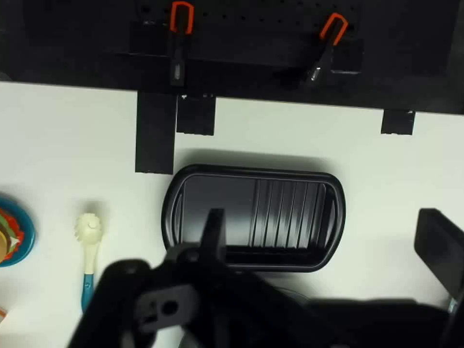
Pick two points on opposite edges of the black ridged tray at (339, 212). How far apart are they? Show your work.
Physical span ~ 25.7 cm
Opposite edges: (161, 212), (344, 225)
Span in the image = sqrt((344 - 161)**2 + (225 - 212)**2) = 183 px
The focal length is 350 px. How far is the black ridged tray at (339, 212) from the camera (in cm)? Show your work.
Depth = focal length * physical span / span in the image = 350 * 25.7 / 183 = 49.2 cm
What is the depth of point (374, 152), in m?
0.526
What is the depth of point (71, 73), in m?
1.136
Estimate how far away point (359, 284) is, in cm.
58.3
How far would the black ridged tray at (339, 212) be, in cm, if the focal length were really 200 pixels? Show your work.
Depth = focal length * physical span / span in the image = 200 * 25.7 / 183 = 28.1 cm
